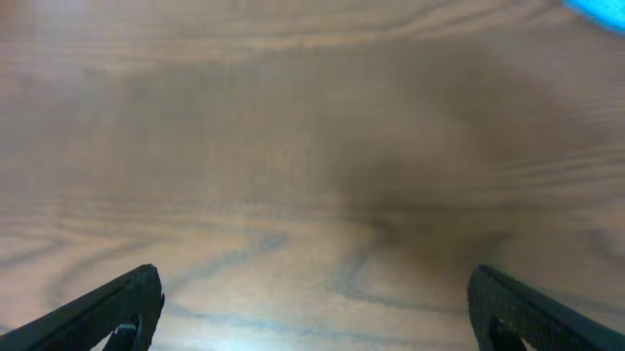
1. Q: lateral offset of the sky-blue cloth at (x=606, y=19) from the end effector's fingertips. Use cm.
Right by 24.5cm
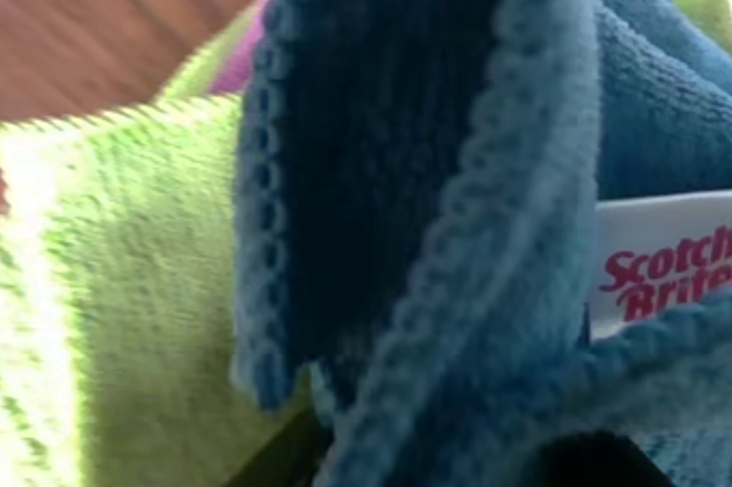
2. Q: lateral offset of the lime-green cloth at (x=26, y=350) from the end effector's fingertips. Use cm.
Left by 5.6cm
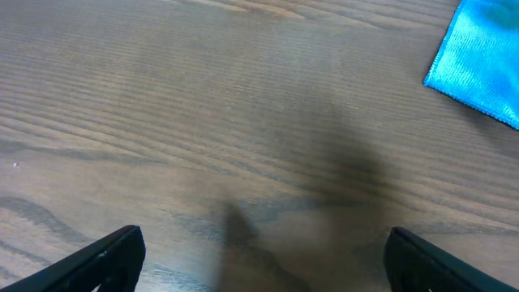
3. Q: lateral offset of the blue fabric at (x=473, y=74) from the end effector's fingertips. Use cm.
Right by 18.3cm
